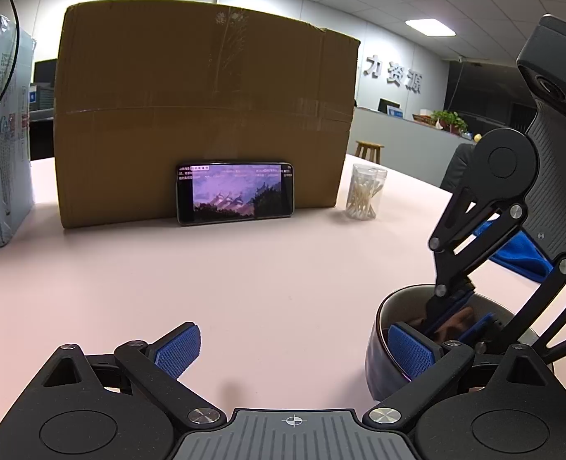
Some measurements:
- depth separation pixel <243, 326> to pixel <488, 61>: 379.4 centimetres.
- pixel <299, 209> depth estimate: 48.6 centimetres.
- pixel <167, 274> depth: 26.8 centimetres.
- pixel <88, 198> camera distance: 32.6 centimetres.
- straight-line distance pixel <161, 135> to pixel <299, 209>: 23.9 centimetres.
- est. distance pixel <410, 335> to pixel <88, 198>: 37.2 centimetres.
